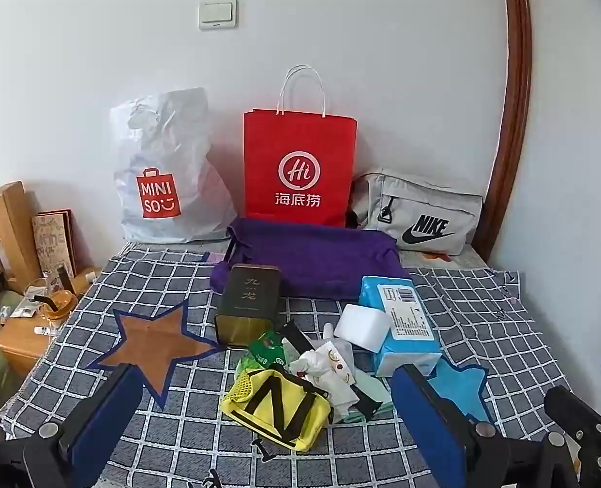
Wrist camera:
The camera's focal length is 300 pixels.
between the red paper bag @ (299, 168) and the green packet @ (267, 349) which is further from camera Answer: The red paper bag.
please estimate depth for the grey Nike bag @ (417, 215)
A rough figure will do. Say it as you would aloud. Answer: Sixty-five centimetres.
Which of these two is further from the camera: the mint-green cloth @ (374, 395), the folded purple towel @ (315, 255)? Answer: The folded purple towel.
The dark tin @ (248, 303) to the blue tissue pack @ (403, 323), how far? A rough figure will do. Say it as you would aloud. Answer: Twenty-one centimetres.
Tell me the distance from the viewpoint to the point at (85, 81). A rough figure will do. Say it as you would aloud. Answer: Fifty-four centimetres.
